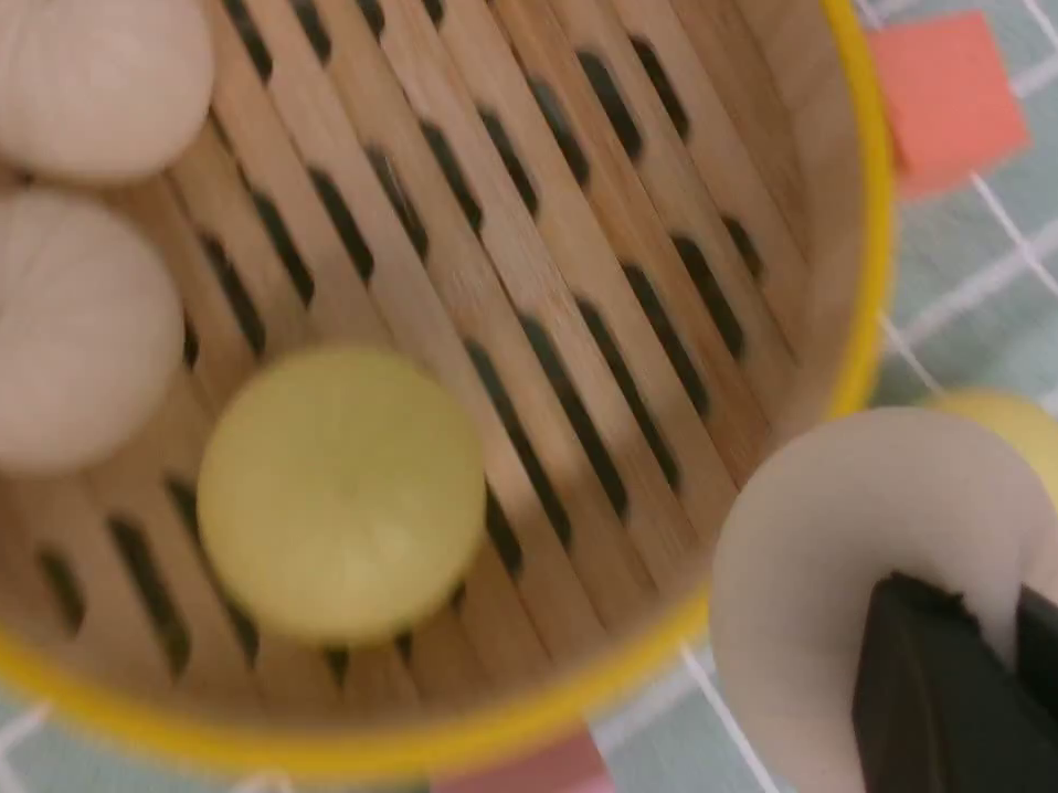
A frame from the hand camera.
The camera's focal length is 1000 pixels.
In the camera's frame, what displacement brings the basket located at 540,189 to where the yellow bun located at 339,471 is? Give left/right, up/down and forward/back. A rough figure will do.
Left by 35 millimetres, down by 63 millimetres, back by 54 millimetres
Is the yellow bun too wide for gripper fingers that max out at 30 millimetres? Write 1 for yes and 0 for no.
1
